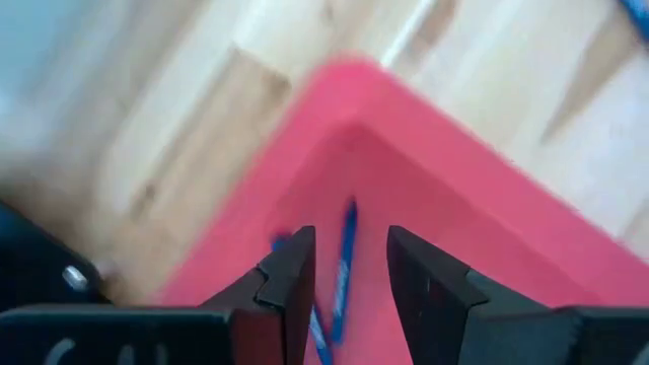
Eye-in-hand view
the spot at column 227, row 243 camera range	20.7 cm
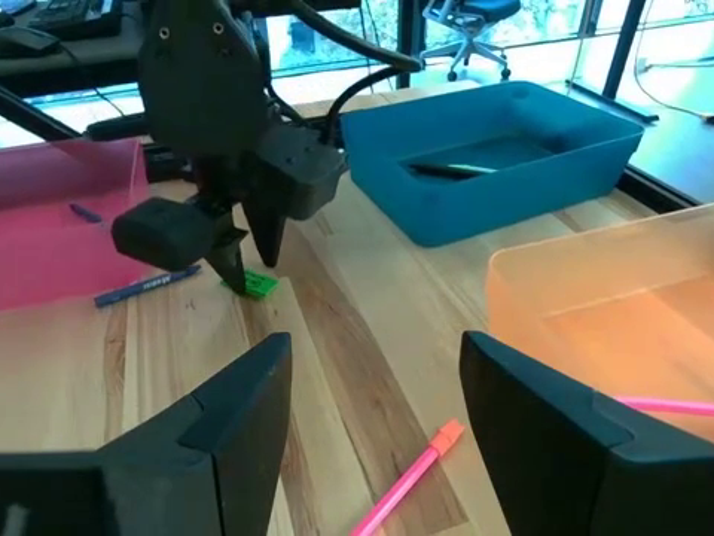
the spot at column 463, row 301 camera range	38.8 cm
